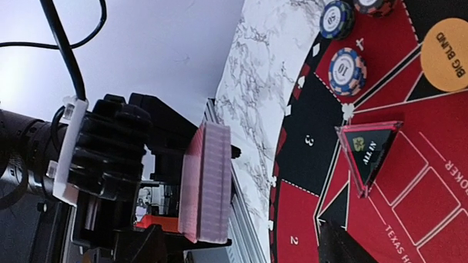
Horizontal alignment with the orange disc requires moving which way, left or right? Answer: Right.
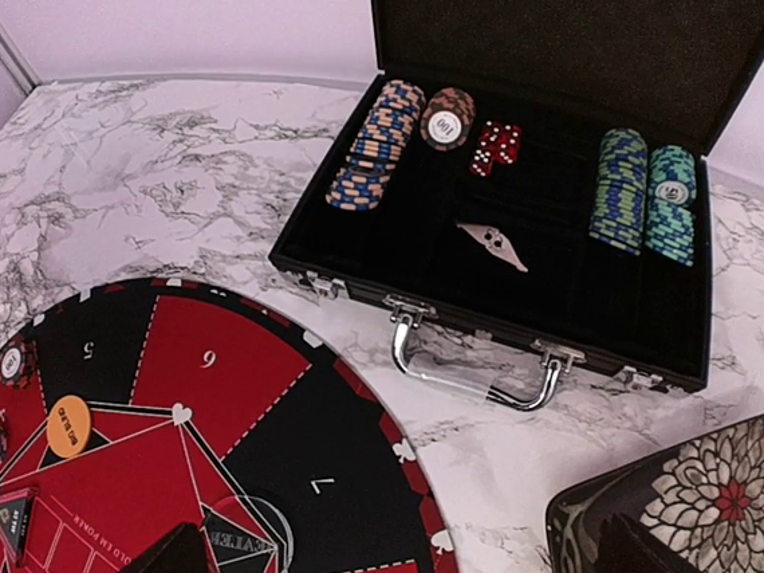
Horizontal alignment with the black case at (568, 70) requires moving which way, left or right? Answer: Right.
